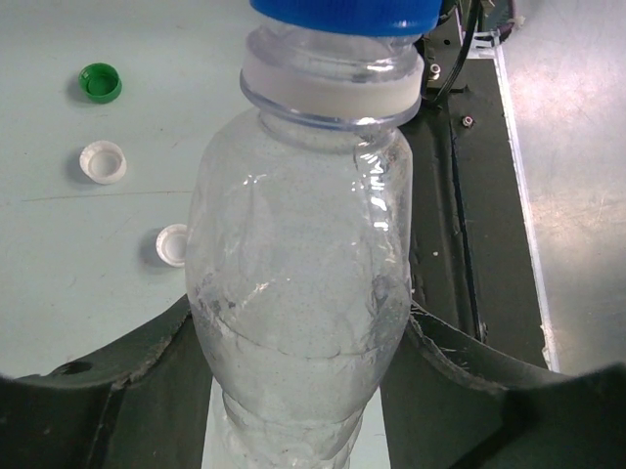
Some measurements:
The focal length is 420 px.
Input: Width of the green cap at <100, 82> please. Measure in millimetres. Use a full sentence.
Output: The true width of the green cap at <100, 82> is 34 mm.
Input: How far into the scene is the green cap at <100, 82>, counting from the camera, in millimetres? Use a full sentence.
Output: From the look of it, the green cap at <100, 82> is 337 mm from the camera.
